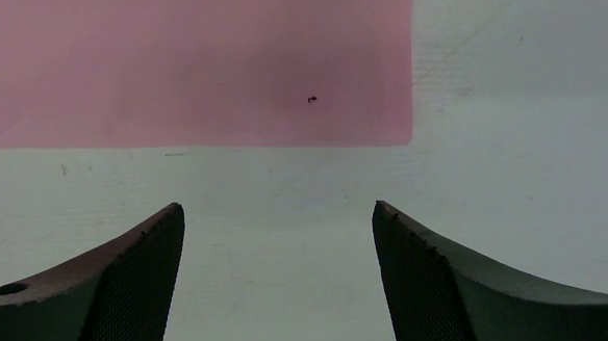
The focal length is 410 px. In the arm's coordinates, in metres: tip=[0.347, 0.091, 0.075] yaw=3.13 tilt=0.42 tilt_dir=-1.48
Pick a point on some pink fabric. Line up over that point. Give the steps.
Pink fabric: pixel (109, 22)
Going straight down, the gripper lands at: (286, 133)
Offset right in the picture ~ -0.080 m
Offset up in the picture ~ 0.054 m
Picture right, in the arm's axes = (cos(yaw), sin(yaw)) = (cos(3.13), sin(3.13)) = (-1.000, 0.012)
Picture up, in the arm's axes = (-sin(yaw), cos(yaw)) = (-0.012, -1.000)
Move = offset right * picture right + offset up * picture up = -0.080 * (-1.000, 0.012) + 0.054 * (-0.012, -1.000) = (0.079, -0.055) m
Goal = tip + move = (0.347, 0.091) + (0.079, -0.055) = (0.426, 0.036) m
Length of the move = sqrt(0.079**2 + (-0.055)**2) = 0.096 m
Lined up already (within 0.02 m)? 0.096 >= 0.02, so no
